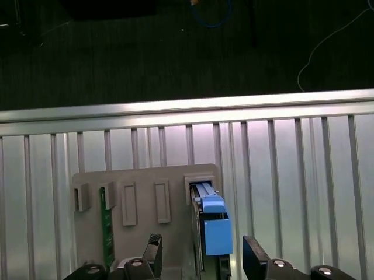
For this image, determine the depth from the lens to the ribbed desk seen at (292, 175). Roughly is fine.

332 millimetres

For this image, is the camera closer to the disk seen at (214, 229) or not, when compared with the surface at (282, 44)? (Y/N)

Y

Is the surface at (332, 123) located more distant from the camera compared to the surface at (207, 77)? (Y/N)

N

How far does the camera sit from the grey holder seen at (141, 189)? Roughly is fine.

320 millimetres

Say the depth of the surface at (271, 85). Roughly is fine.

1176 millimetres

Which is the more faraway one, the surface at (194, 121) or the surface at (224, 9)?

the surface at (224, 9)

